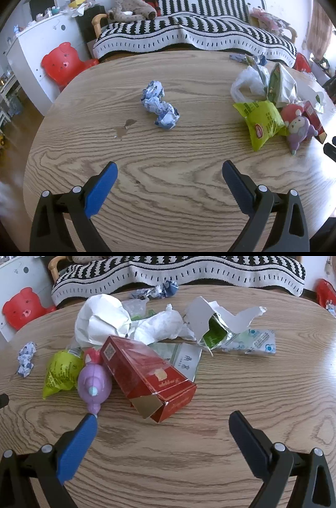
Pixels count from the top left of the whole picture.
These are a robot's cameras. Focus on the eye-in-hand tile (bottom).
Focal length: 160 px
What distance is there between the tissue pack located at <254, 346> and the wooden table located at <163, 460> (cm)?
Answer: Estimated: 17 cm.
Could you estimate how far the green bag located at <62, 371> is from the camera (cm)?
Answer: It's 17 cm away.
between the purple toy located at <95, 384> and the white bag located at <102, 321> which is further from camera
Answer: That would be the white bag.
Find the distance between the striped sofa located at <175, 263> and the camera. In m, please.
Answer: The camera is 0.67 m from the striped sofa located at <175, 263>.
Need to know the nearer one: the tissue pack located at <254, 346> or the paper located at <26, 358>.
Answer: The closer one is the tissue pack.
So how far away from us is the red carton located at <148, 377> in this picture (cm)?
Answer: Its depth is about 14 cm.
